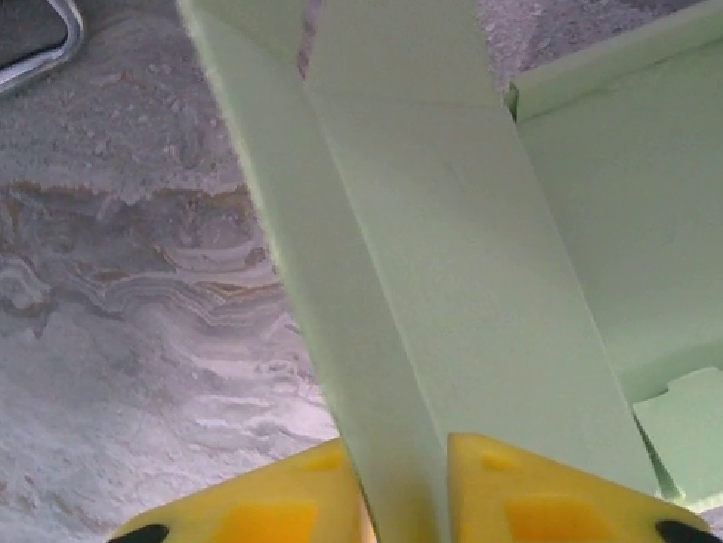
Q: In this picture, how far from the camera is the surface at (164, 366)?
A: 0.255m
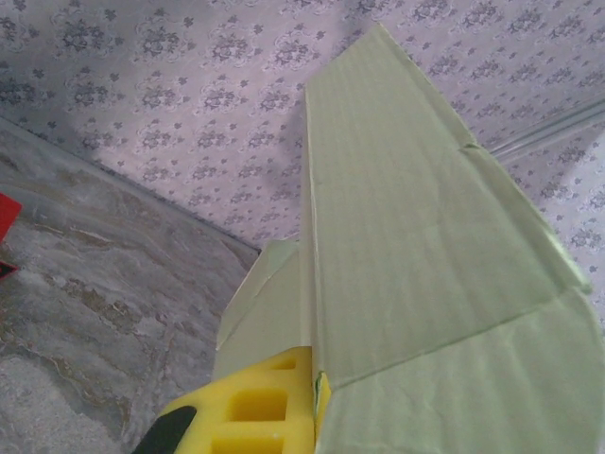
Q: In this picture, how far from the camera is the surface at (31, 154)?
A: 0.501m
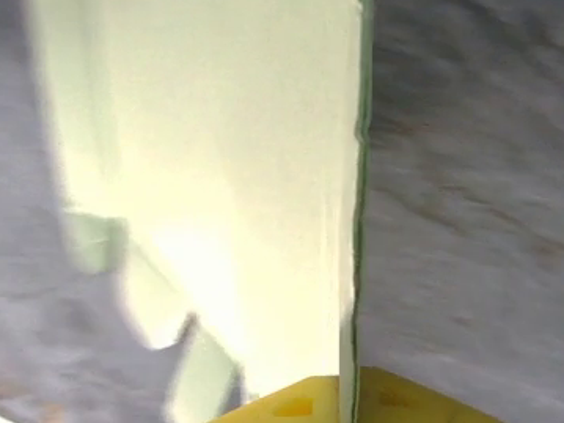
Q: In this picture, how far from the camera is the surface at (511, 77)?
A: 0.243m
